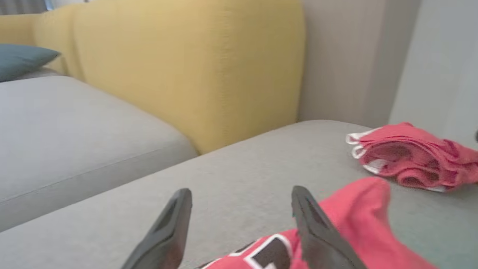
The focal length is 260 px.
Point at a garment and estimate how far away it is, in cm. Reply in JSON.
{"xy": [431, 163], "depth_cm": 30.5}
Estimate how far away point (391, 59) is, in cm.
62.7
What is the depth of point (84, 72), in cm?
122.7
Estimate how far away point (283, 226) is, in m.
0.26
